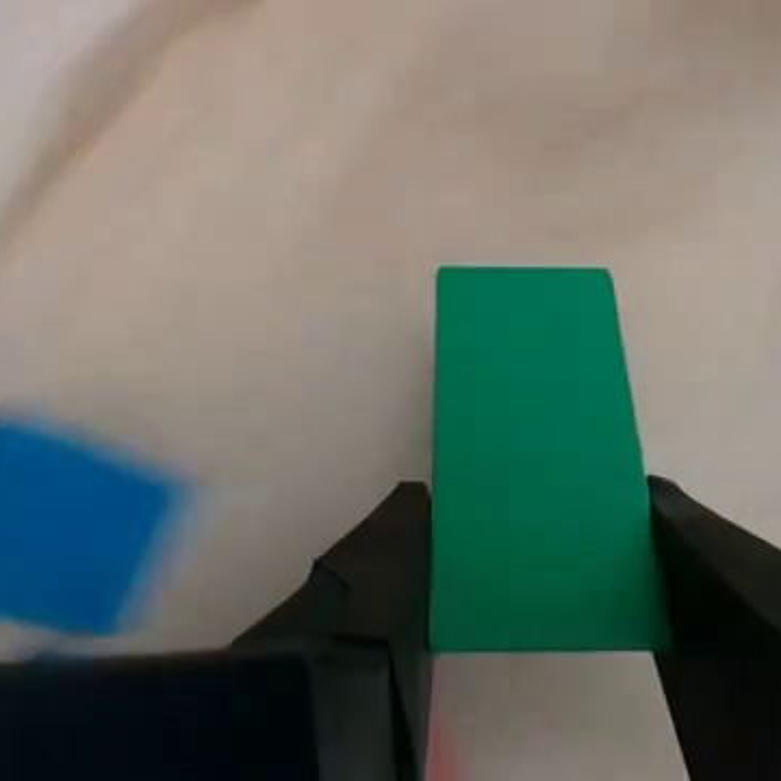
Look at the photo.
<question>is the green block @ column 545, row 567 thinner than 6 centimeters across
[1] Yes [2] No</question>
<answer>1</answer>
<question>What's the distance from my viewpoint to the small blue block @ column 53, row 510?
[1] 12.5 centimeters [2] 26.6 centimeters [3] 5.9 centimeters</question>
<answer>1</answer>
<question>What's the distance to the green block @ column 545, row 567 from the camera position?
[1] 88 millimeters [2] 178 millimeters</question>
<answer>1</answer>
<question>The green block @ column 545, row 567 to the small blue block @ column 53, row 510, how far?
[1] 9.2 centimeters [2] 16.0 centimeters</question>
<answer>1</answer>
